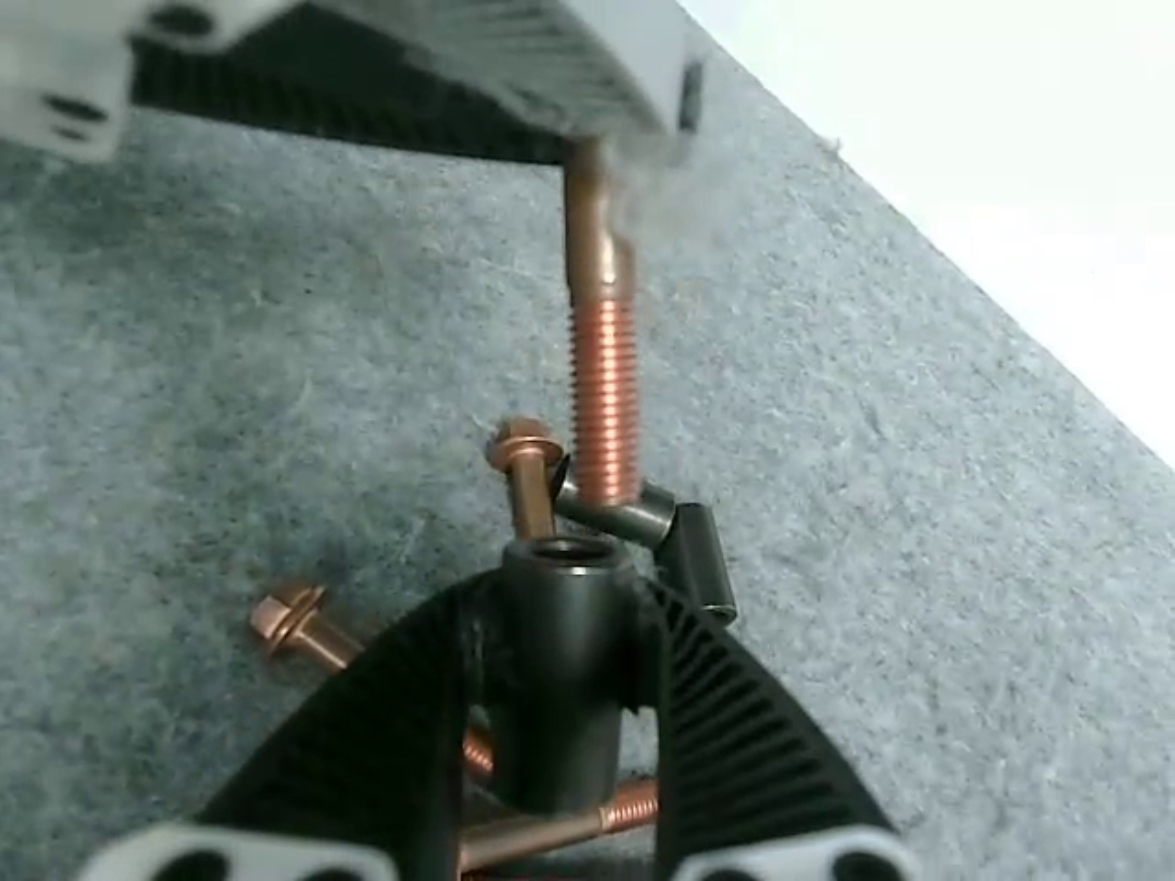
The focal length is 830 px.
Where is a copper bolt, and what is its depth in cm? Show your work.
Location: (601, 261)
Edge pixels: (596, 141), (609, 503)
Apparent span = sqrt((609 - 596)^2 + (503 - 141)^2) = 362 px
Real span: about 4.8 cm
Distance from the camera = focal length * real span / apparent span = 830 * 4.8 / 362 = 11.0 cm
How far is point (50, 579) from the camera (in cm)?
16.7
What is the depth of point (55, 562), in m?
0.170
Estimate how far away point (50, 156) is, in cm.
22.7
